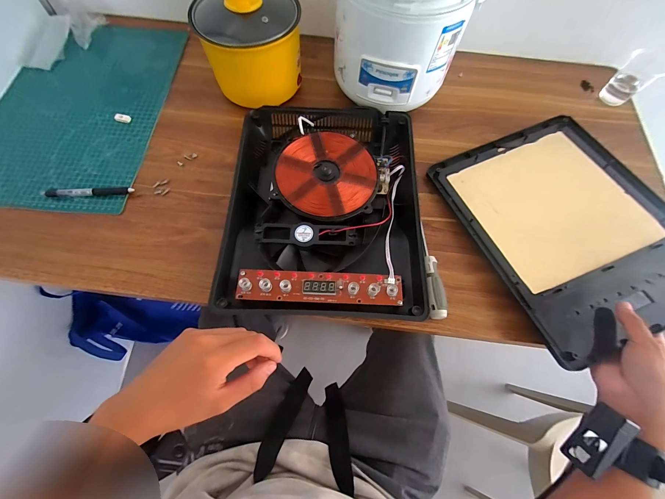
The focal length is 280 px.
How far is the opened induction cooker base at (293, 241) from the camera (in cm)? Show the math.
Opposite edges: (218, 253), (427, 253)
Physical span parallel to the image plane ≈ 32.2 cm
Span in the image = 427 − 218 = 209 px
Distance = focal length × physical span / span in the image = 280 × 32.2 / 209 = 43.1 cm
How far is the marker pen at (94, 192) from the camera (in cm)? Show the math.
Opposite edges: (43, 193), (134, 191)
Physical span parallel to the image plane ≈ 14.6 cm
Span in the image = √((134 − 43)² + (193 − 191)²) = 91 px
Distance = focal length × physical span / span in the image = 280 × 14.6 / 91 = 44.9 cm
